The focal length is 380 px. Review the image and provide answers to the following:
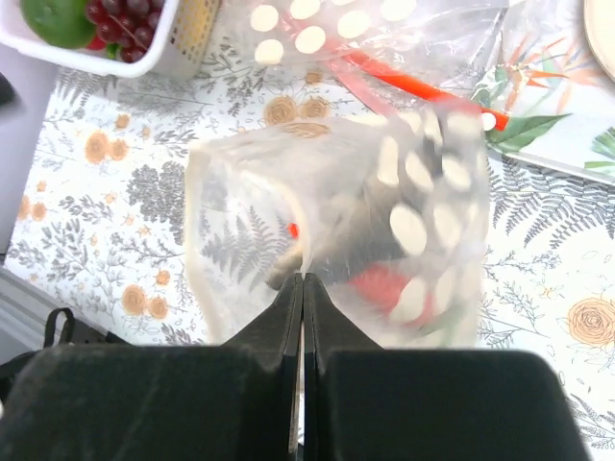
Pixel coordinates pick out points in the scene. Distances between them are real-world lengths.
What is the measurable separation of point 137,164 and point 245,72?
7.39 inches

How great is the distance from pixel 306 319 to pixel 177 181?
419 millimetres

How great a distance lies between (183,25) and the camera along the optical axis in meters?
0.394

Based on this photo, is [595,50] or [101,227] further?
[101,227]

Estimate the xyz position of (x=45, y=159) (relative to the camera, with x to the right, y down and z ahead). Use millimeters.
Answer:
(-391, -112, 557)

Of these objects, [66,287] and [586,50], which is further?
[66,287]

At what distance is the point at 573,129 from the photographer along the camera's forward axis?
1.075 feet

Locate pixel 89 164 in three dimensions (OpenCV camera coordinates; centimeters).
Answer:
(-30.6, -9.8, 52.6)

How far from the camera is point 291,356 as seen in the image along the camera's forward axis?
0.073 m

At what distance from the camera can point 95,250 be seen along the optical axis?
51.7 centimetres

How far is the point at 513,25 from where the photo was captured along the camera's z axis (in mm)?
342

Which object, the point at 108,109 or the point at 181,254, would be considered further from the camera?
the point at 108,109

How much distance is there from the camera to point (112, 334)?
0.503 meters

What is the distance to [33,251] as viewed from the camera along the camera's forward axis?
0.560 metres

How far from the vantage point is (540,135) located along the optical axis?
0.336 meters

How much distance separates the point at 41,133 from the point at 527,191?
651mm

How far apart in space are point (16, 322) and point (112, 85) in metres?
0.385
